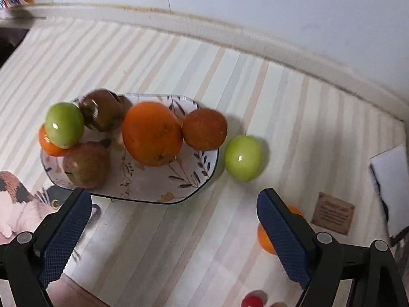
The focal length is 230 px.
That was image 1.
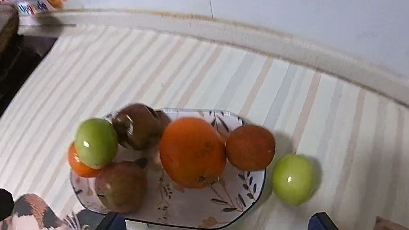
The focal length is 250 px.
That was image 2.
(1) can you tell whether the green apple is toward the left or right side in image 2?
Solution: left
